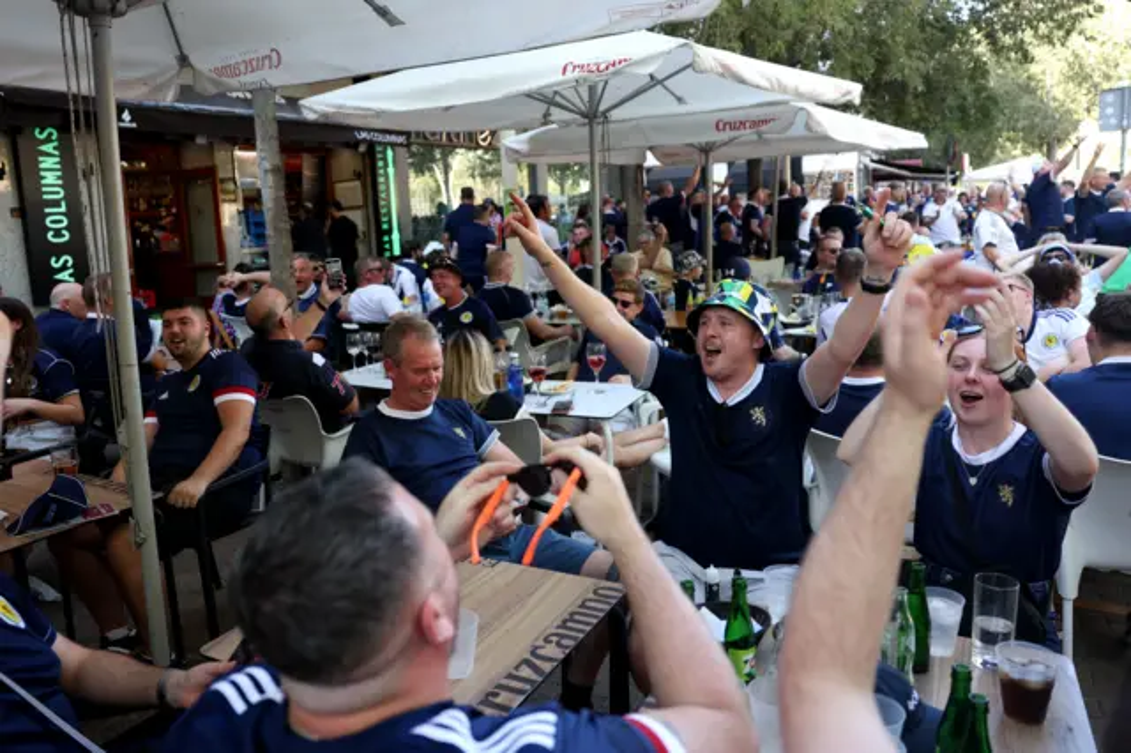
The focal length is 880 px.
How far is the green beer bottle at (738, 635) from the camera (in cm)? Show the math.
Edges: (734, 574), (745, 684)
True size ≈ 26.5 cm
Apparent size = √((745 − 734)² + (684 − 574)²) = 111 px
Depth = focal length × true size ÷ apparent size = 880 × 26.5 ÷ 111 = 210.1 cm
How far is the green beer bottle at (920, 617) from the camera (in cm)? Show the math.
Edges: (915, 561), (923, 673)
True size ≈ 27.3 cm
Apparent size = √((923 − 915)² + (673 − 561)²) = 112 px
Depth = focal length × true size ÷ apparent size = 880 × 27.3 ÷ 112 = 214.5 cm
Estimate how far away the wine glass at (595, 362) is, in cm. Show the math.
Edges: (592, 336), (592, 382)
True size ≈ 29.5 cm
Apparent size = 382 − 336 = 46 px
Depth = focal length × true size ÷ apparent size = 880 × 29.5 ÷ 46 = 564.3 cm
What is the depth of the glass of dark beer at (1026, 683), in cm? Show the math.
Edges: (1026, 641), (1026, 725)
True size ≈ 17.5 cm
Apparent size = 725 − 641 = 84 px
Depth = focal length × true size ÷ apparent size = 880 × 17.5 ÷ 84 = 183.3 cm
